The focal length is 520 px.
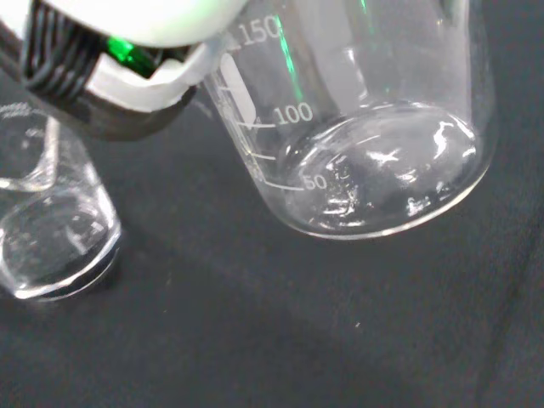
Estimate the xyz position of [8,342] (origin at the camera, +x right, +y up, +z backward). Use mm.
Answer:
(-128, -66, -253)

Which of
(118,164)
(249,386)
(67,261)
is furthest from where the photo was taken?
(118,164)

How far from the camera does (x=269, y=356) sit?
0.245 metres

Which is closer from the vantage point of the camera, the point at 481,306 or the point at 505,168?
the point at 481,306

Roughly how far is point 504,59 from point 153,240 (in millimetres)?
266

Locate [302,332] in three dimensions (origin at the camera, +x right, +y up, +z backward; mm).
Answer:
(13, -62, -252)

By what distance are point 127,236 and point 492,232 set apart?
19.8 centimetres

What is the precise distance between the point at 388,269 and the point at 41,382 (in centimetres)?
17.6

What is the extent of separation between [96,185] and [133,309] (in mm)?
83

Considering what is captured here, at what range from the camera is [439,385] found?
236mm

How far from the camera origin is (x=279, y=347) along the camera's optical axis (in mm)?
248

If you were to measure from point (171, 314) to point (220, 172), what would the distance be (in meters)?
0.092

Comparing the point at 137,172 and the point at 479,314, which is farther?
the point at 137,172

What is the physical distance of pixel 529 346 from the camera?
0.246 meters

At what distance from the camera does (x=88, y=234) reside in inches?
11.04

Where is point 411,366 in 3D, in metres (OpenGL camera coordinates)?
(0.063, -0.075, -0.241)

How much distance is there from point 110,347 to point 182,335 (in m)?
0.034

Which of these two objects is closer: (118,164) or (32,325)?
(32,325)

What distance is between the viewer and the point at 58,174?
0.305m

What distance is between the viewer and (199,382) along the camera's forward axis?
0.784ft

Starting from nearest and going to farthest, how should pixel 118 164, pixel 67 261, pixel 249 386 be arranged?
pixel 249 386 < pixel 67 261 < pixel 118 164

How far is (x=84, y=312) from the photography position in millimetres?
261

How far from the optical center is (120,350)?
9.80 inches
